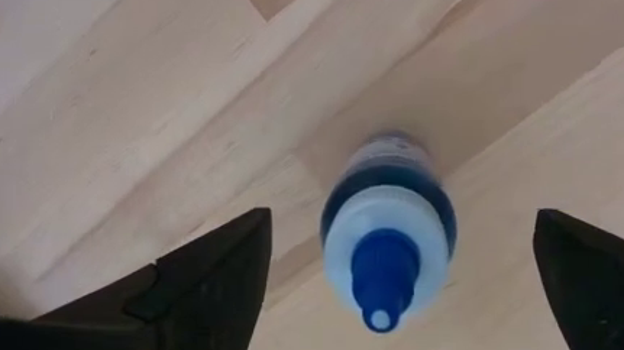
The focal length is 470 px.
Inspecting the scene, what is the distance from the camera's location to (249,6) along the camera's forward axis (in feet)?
0.56

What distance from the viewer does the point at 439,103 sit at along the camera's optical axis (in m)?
0.17

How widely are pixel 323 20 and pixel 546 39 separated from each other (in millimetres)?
82

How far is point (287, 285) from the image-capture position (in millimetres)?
192

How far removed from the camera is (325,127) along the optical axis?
0.584ft

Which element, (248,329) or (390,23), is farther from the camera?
(390,23)

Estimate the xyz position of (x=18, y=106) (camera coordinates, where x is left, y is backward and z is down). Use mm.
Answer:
(114, -190, -27)

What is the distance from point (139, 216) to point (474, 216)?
13.2cm

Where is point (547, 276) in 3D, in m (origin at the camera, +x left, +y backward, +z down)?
(-0.047, -0.090, 0.020)

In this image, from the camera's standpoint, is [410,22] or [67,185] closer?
[410,22]

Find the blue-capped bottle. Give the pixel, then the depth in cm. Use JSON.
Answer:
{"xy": [387, 229], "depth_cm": 9.6}

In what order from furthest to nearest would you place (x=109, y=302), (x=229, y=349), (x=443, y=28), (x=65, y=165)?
(x=65, y=165) → (x=443, y=28) → (x=229, y=349) → (x=109, y=302)

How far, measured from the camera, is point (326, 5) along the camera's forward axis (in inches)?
6.65

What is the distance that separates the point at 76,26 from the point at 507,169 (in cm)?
17.3

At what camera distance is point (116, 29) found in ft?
0.59

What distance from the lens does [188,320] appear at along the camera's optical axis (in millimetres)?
71

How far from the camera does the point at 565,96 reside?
0.17 metres

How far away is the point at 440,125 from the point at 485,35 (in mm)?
37
